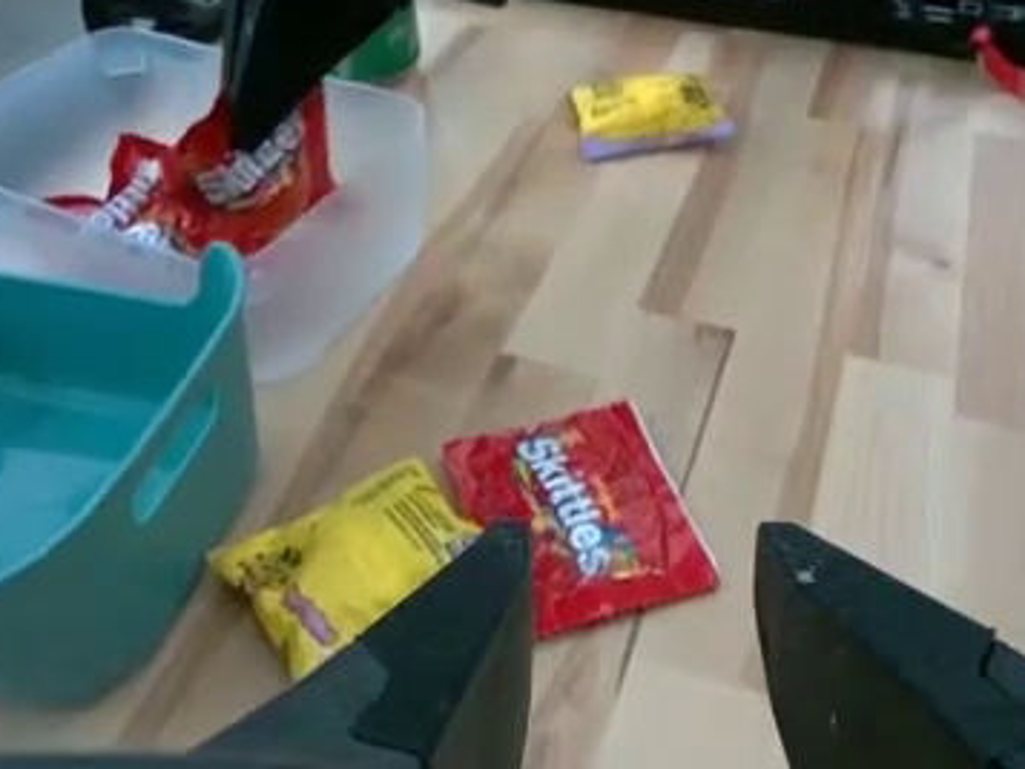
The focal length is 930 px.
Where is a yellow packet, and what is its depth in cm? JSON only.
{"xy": [328, 572], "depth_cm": 27.8}
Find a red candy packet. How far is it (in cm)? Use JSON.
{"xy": [569, 477], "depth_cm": 32.0}
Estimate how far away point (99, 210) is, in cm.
39.0
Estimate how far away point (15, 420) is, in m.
0.34
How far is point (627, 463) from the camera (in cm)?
32.6
